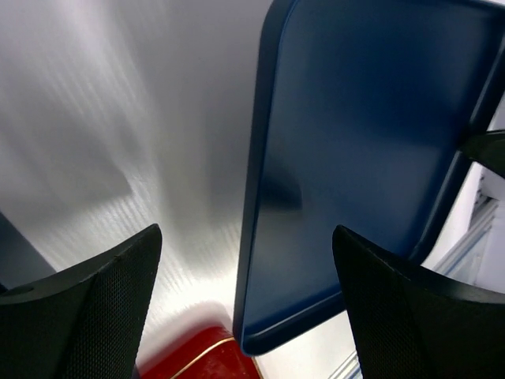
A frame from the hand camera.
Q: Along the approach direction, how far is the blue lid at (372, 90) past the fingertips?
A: about 50 millimeters
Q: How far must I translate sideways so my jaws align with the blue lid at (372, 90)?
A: 61 millimeters to the right
